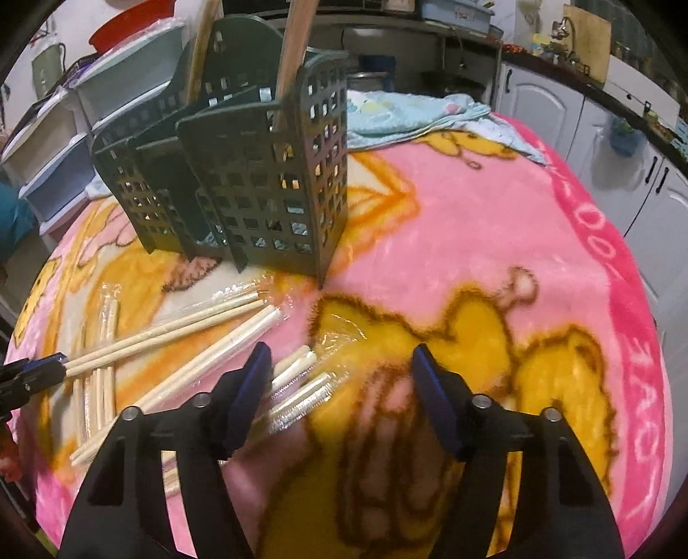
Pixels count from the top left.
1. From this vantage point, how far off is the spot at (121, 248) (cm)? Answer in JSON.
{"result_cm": 20.1}
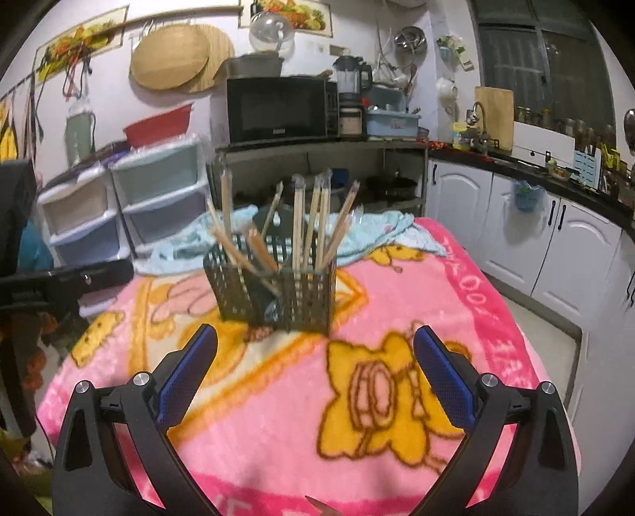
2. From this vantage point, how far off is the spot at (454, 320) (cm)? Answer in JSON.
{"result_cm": 32.7}
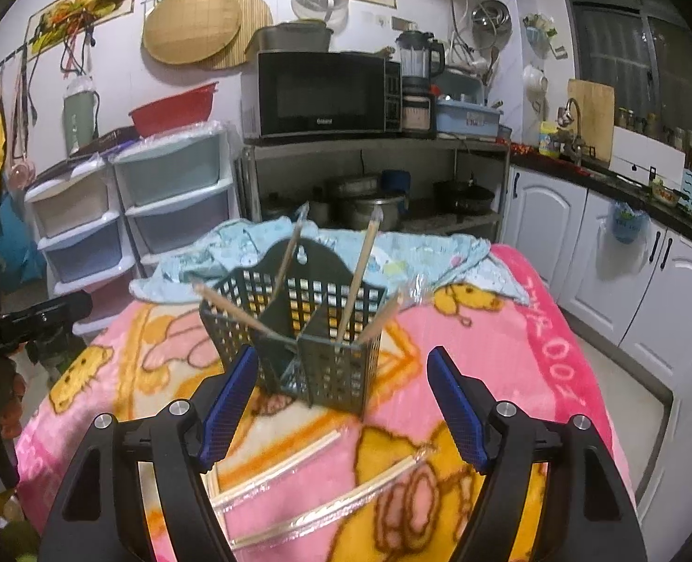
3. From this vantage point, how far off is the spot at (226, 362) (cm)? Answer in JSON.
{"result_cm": 30.4}
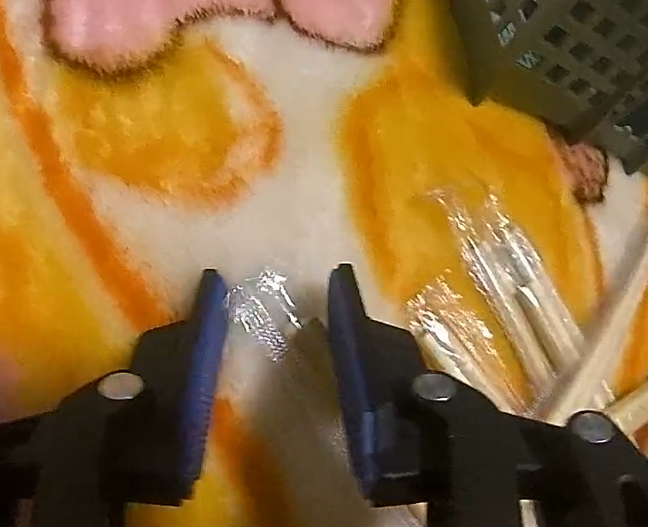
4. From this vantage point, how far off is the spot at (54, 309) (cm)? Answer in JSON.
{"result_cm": 10.3}
